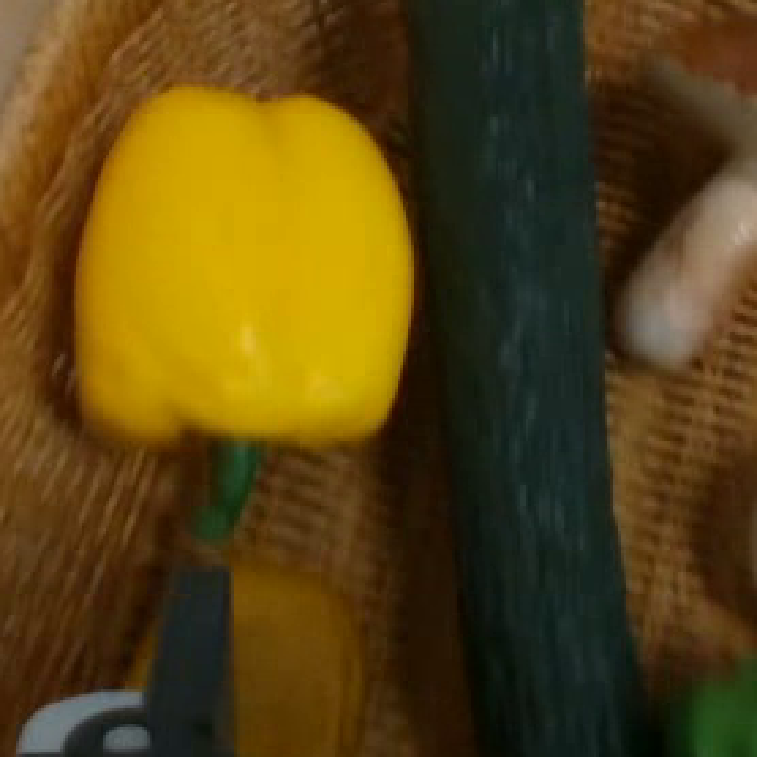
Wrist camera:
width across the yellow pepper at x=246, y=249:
6.9 cm
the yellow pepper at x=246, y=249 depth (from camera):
33.1 cm
